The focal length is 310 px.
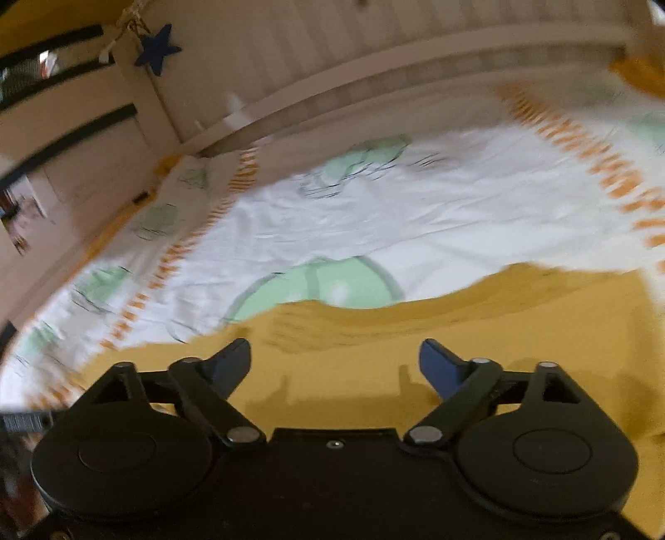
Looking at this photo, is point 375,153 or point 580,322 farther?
point 375,153

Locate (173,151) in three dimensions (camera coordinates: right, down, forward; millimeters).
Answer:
(-693, -515, 1118)

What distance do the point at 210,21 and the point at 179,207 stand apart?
2.430 ft

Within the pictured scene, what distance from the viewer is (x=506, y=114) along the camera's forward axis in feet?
1.798

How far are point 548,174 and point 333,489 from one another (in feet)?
1.368

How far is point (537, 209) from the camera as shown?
0.280m

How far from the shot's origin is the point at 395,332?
24.3 cm

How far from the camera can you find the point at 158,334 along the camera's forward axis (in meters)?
0.407

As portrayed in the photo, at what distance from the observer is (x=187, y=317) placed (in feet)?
1.362

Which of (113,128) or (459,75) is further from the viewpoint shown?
(113,128)

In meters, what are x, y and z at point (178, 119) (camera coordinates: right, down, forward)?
(-0.681, -0.660, 1.090)

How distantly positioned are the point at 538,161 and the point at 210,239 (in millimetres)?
629

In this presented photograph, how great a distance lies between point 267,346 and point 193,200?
711 mm

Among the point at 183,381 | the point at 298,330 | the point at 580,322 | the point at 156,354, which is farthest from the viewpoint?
the point at 156,354

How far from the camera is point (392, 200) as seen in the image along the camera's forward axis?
0.429 m

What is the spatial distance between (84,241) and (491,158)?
114.8 cm

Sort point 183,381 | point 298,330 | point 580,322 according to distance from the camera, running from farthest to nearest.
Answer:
point 298,330, point 580,322, point 183,381

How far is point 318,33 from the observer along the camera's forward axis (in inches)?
30.49

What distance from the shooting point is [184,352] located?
1.131ft

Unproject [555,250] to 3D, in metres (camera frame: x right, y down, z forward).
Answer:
(0.197, -0.020, 0.228)

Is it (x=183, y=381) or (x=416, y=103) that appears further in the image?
(x=416, y=103)

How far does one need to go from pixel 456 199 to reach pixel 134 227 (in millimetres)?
817

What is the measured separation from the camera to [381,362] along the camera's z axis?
0.225 metres
